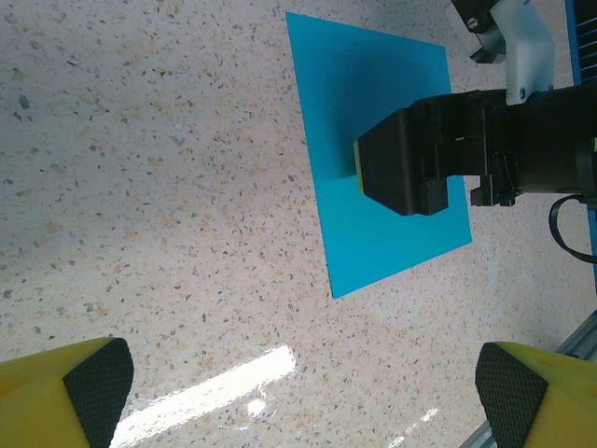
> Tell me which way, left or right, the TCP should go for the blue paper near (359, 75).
right
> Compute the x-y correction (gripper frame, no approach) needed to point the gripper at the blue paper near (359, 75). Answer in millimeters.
Go 40 millimeters right and 49 millimeters up.
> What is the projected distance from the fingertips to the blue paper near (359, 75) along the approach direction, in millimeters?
225 millimeters more.
